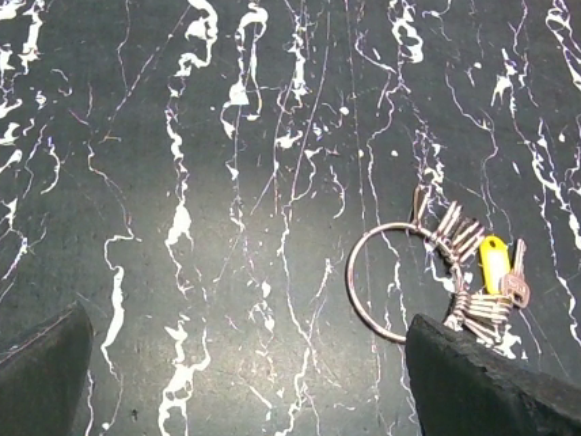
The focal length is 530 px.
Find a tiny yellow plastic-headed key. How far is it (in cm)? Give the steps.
Location: (493, 250)
Edge pixels: (490, 235), (500, 291)
Apparent span = √((500 - 490)² + (291 - 235)²) = 57 px
True span ≈ 4.1 cm
Distance from the camera = focal length · true span / apparent span = 530 · 4.1 / 57 = 38.1 cm
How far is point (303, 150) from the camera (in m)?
0.38
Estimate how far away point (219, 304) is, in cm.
32.8
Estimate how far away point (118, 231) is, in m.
0.33
